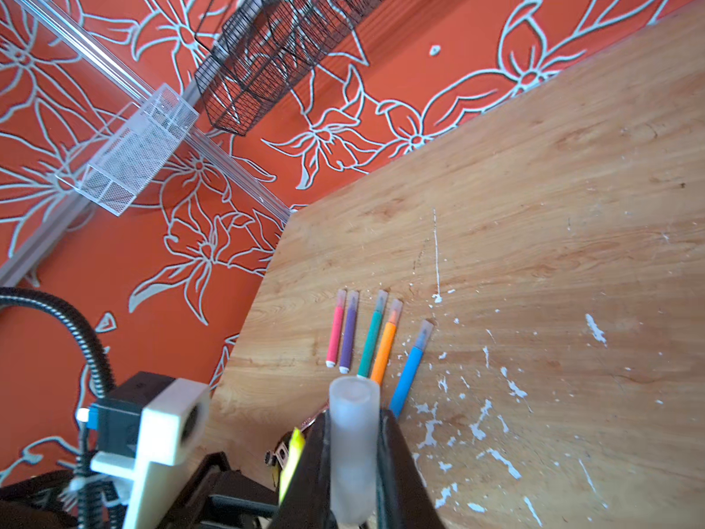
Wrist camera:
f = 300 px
Distance of pixel [246, 422] from the lens in centimeters?
=> Approx. 56.6 centimetres
How do pixel [163, 175] and pixel [702, 374] compare, which is closer to the camera?
=> Pixel [702, 374]
Give an estimate of the distance between pixel [163, 175] and pixel [615, 349]. Measure in centimeters.
=> Approx. 91.1 centimetres
